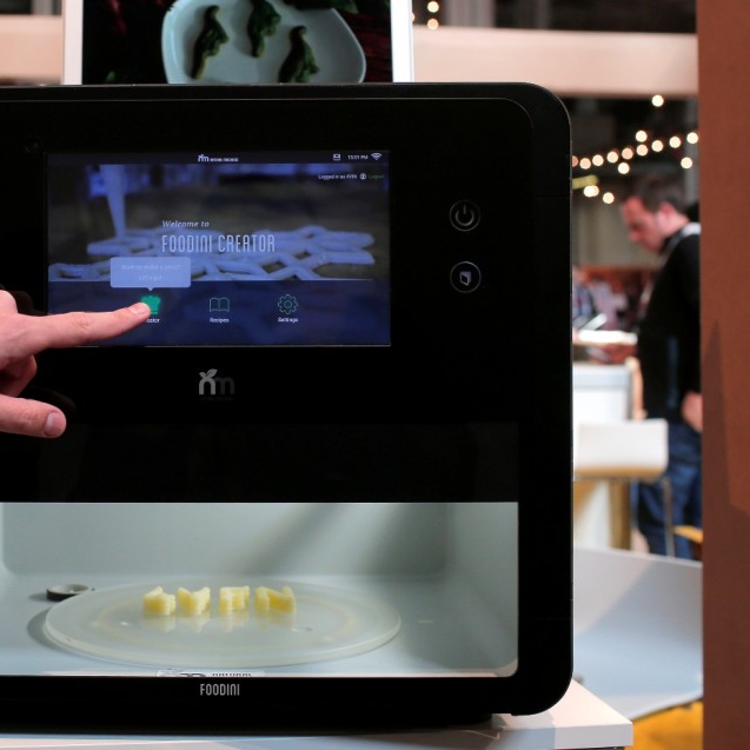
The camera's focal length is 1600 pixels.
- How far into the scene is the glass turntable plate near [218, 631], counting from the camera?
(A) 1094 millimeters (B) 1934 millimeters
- A
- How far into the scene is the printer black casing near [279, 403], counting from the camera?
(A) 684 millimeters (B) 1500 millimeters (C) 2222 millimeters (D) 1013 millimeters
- D
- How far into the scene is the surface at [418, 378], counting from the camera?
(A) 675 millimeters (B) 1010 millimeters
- B
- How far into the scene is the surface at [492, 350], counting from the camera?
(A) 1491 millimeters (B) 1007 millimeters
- B
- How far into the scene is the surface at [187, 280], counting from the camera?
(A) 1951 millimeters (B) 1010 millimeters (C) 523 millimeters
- B
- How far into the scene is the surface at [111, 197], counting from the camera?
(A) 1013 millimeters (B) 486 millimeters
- A
